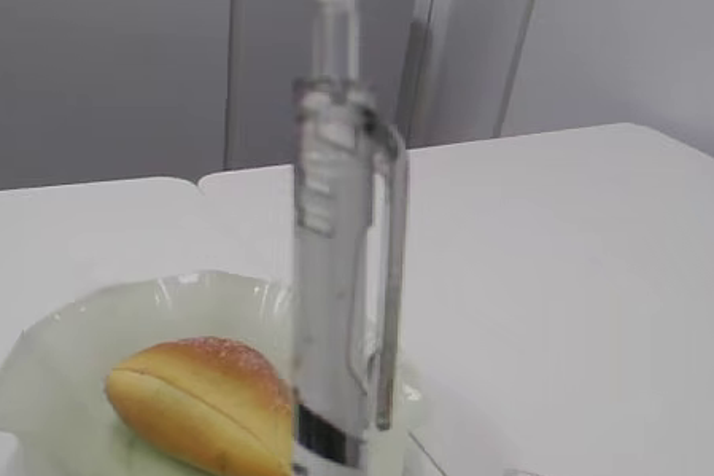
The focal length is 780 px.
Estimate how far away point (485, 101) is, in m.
1.335
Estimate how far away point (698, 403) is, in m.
0.524
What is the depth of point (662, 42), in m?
1.017
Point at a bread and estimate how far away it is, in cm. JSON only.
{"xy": [204, 398], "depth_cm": 38.7}
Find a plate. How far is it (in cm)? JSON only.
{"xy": [91, 465], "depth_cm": 41.1}
